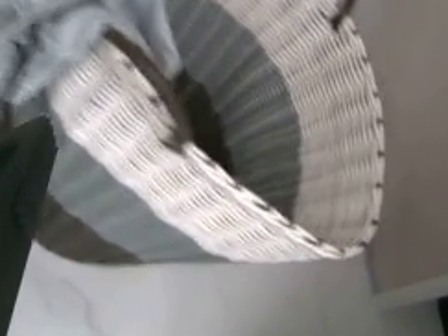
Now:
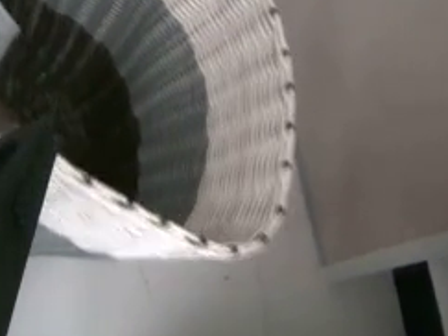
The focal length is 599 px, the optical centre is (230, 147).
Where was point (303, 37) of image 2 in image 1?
hidden
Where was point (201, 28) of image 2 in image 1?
[298, 72]
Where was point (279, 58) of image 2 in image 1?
[370, 98]
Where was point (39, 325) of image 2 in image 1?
[135, 330]
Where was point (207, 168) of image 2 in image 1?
[301, 190]
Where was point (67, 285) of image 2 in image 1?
[156, 296]
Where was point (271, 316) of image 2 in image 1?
out of view
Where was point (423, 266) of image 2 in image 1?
out of view
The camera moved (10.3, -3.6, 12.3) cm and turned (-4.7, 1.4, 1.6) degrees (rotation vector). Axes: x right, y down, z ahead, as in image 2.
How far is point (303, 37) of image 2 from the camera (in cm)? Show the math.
Same point in image 1: hidden, so can't triangulate
Depth ≈ 127.1 cm
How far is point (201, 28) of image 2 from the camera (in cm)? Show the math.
Same point in image 1: (298, 72)
Lens distortion: small
With the camera's turn undone = (298, 72) rotated by (4.7, -1.4, -1.6) degrees = (281, 20)
Shift in x = 281 − 201 = 80 px
Pixels from centre = 281 − 230 = 51 px
Depth = (focal length × move right − pixels from centre × move ahead) ÷ shift = (599 × 10.3 − 51 × 12.3) ÷ 80 = (6169.7 − 627.3) ÷ 80 = 5542.4 ÷ 80 = 69.3 cm
